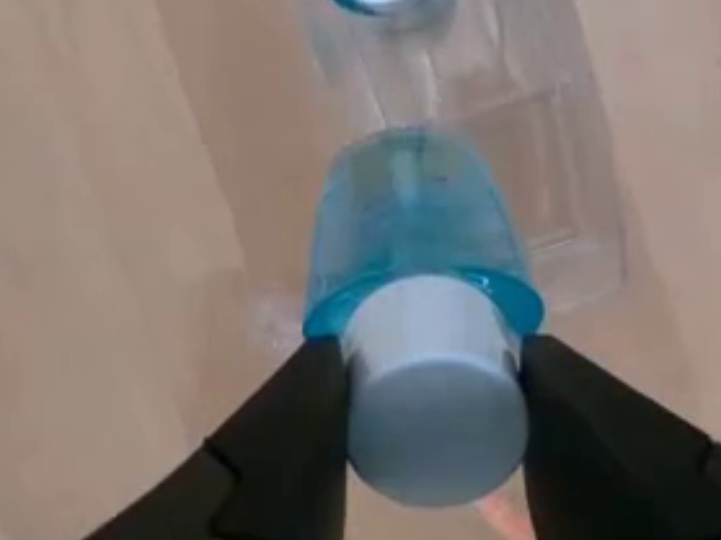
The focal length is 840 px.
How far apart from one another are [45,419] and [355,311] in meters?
0.268

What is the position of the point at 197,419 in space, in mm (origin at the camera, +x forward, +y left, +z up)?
(332, 64, -58)

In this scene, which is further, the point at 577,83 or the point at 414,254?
the point at 577,83

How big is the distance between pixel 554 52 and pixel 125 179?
165mm

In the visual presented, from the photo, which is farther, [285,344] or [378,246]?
[285,344]

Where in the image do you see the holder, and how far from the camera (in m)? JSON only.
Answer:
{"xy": [494, 112], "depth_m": 0.296}

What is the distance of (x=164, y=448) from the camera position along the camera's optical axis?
0.336m

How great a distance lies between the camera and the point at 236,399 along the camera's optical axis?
32.8 cm

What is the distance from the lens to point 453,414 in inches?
3.76

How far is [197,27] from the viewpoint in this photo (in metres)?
0.304

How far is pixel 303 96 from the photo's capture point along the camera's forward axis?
11.95 inches

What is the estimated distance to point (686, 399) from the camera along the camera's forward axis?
0.306 m

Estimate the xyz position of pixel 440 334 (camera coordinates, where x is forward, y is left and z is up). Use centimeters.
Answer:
(9.7, -0.9, -0.7)

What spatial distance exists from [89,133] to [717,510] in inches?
11.48

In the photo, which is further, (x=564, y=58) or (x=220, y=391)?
(x=220, y=391)

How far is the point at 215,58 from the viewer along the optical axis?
12.00 inches

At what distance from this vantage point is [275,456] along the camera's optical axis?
0.072 meters
